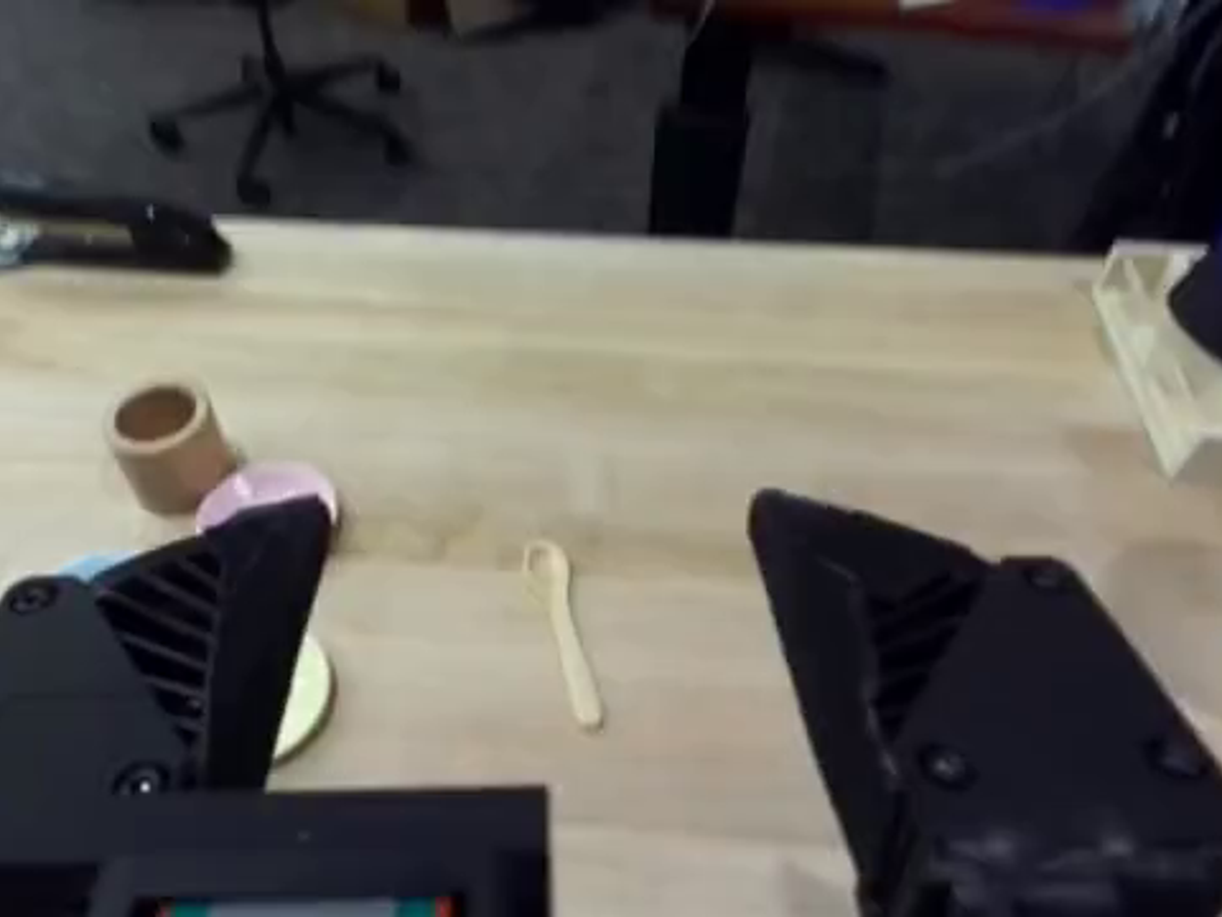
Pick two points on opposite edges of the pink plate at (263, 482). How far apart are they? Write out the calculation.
Real size ≈ 7.4 cm
Edge pixels: (205, 498), (334, 489)
Apparent size = √((334 − 205)² + (498 − 489)²) = 129 px
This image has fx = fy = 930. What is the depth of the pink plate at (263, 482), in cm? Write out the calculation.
Depth = focal length × real size ÷ apparent size = 930 × 7.4 ÷ 129 = 53.3 cm
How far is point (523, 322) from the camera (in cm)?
65.2
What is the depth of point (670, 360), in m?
0.625
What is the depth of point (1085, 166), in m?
2.324
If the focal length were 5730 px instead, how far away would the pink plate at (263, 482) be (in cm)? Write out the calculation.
Depth = focal length × real size ÷ apparent size = 5730 × 7.4 ÷ 129 = 328.7 cm
